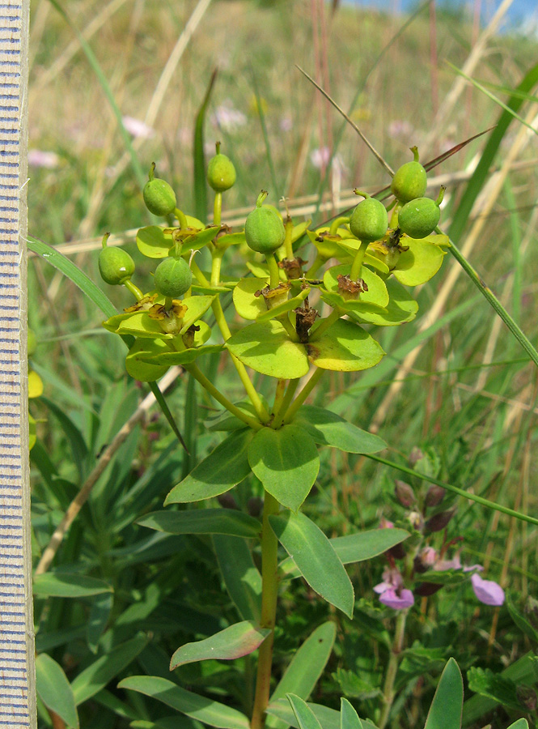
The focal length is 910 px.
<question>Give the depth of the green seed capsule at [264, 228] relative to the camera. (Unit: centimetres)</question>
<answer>8.4</answer>
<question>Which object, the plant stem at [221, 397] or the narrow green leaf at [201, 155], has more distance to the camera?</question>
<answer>narrow green leaf</answer>
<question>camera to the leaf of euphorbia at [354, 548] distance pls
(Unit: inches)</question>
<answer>4.1</answer>
